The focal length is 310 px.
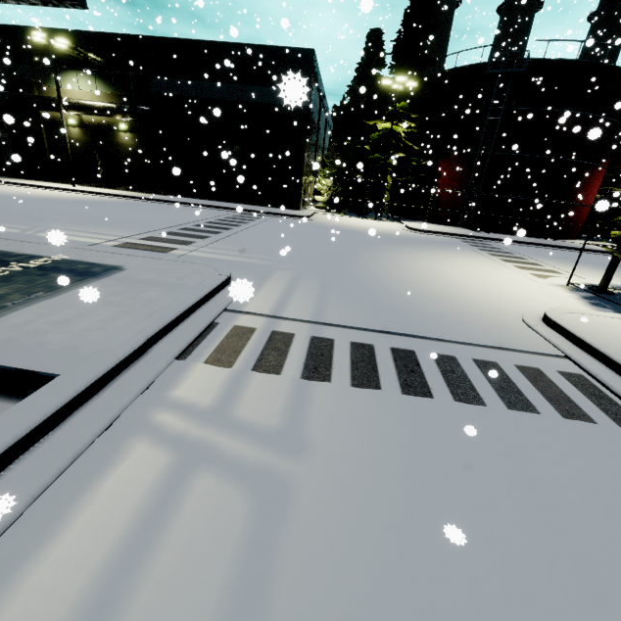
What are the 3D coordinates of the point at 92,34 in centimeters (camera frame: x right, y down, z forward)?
(-1610, -2036, 2298)

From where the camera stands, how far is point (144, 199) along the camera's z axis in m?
23.3

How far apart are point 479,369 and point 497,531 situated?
115 inches

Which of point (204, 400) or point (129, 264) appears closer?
point (204, 400)

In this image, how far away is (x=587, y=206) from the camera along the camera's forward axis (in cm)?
2727

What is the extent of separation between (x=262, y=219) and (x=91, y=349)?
17.4 metres

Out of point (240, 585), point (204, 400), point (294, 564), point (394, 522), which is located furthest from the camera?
point (204, 400)

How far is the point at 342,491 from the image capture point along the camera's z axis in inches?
110

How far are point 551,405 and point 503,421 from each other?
1.09 metres

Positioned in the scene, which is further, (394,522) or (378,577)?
(394,522)

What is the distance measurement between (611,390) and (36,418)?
740cm

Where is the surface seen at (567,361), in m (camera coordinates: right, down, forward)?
(4.65, 0.93, 5.70)

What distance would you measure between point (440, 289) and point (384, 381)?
224 inches

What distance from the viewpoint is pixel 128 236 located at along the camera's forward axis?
38.1 ft

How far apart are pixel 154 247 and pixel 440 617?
1120cm

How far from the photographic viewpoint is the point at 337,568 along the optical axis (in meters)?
2.23

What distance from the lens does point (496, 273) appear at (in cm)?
1205

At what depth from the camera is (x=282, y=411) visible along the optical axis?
11.9ft

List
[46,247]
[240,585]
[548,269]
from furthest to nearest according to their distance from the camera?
[548,269], [46,247], [240,585]

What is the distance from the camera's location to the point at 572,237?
2812cm

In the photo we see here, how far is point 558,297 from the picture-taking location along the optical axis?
31.2ft

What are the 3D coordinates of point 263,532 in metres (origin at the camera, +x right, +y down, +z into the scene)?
(-0.36, 1.69, 2.40)

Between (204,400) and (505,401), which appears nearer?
(204,400)
